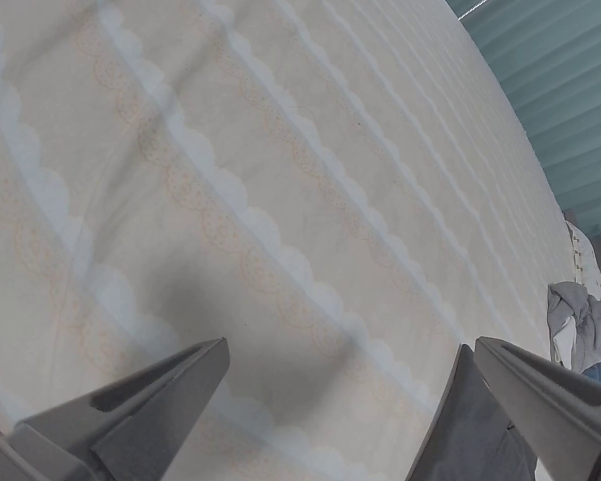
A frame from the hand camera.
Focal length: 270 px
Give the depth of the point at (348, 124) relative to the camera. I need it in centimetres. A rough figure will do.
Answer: Roughly 21 centimetres
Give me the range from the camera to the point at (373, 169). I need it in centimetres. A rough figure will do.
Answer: Roughly 21 centimetres
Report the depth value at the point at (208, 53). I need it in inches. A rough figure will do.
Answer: Roughly 6 inches
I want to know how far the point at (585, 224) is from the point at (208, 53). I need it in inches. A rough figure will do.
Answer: Roughly 82 inches
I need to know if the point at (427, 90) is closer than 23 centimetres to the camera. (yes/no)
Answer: No
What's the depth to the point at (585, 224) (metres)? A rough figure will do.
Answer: Roughly 1.12 metres
